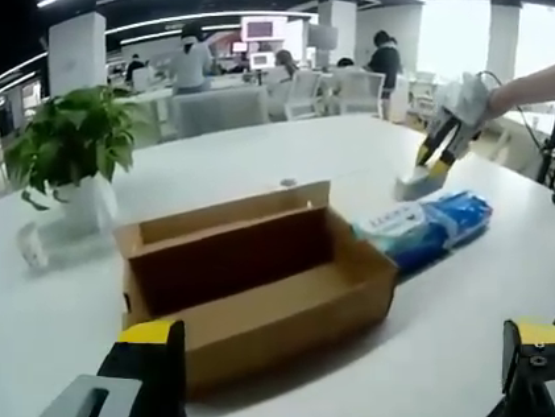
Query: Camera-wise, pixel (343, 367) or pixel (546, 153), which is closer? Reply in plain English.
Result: Pretty sure it's pixel (343, 367).
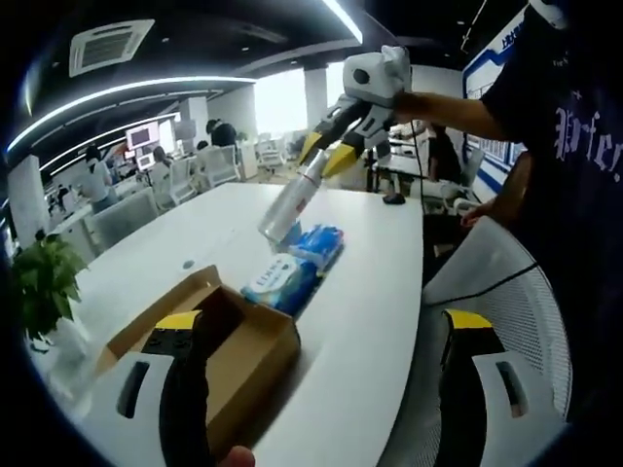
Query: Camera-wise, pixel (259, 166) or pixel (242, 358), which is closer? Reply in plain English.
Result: Pretty sure it's pixel (242, 358).
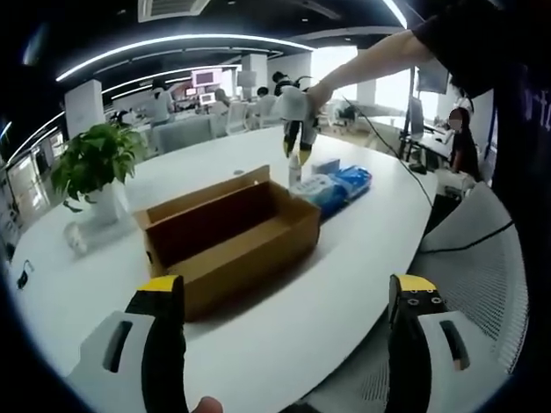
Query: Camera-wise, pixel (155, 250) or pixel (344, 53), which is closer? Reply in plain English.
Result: Pretty sure it's pixel (155, 250).
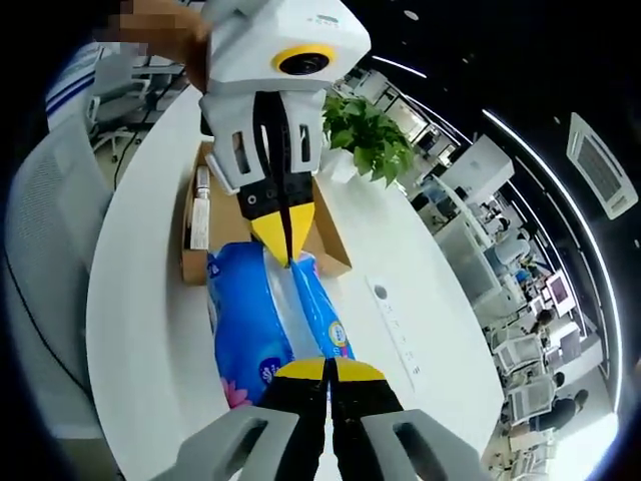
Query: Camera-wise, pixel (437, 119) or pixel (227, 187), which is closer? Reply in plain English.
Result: Pretty sure it's pixel (227, 187).
